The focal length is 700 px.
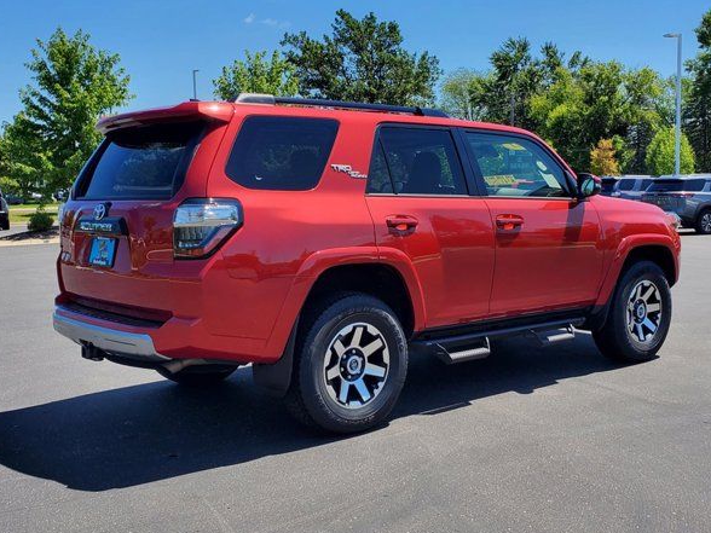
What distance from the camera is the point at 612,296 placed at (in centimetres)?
585

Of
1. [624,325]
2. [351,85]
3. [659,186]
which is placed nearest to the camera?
[624,325]

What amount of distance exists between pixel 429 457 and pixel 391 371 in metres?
0.65

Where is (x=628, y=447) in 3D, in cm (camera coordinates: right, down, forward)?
(157, 105, 402)

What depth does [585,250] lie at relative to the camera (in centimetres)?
548

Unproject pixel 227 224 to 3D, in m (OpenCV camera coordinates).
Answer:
(-0.67, -0.22, 3.67)

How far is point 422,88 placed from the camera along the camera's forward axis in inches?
1927

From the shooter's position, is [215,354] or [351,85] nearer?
[215,354]

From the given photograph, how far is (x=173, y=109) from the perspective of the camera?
152 inches

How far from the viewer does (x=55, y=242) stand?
2267cm

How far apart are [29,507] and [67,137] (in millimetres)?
23350

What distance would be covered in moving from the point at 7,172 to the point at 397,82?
29369 mm

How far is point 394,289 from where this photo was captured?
4.56 metres

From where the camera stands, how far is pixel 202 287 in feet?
11.8

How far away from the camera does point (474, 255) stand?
474 centimetres

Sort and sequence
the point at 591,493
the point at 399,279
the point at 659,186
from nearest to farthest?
the point at 591,493
the point at 399,279
the point at 659,186

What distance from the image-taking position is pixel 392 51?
4889 centimetres

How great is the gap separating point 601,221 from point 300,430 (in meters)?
2.99

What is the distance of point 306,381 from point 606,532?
5.73 ft

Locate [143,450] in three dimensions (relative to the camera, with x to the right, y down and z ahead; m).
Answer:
(-1.24, 1.08, 4.07)

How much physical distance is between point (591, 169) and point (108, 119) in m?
52.9

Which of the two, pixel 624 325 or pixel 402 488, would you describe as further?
pixel 624 325
